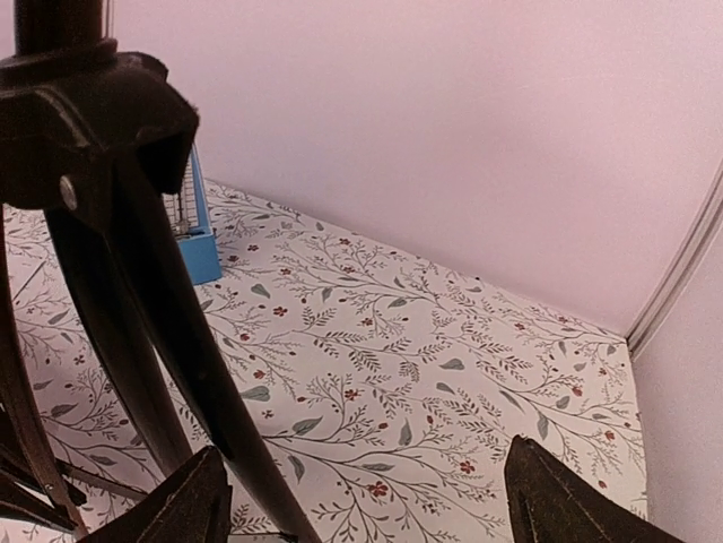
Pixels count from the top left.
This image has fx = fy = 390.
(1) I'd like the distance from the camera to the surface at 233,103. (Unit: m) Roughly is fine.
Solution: The depth is 0.62 metres.
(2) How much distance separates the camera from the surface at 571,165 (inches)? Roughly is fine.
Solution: I'd say 19 inches.
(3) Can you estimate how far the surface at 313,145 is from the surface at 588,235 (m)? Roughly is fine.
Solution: About 0.46 metres.
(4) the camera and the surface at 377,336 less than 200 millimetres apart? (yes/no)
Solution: no
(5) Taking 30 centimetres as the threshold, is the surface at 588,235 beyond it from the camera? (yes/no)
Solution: yes
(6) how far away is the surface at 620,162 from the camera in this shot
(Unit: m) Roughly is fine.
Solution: Around 0.44 metres.
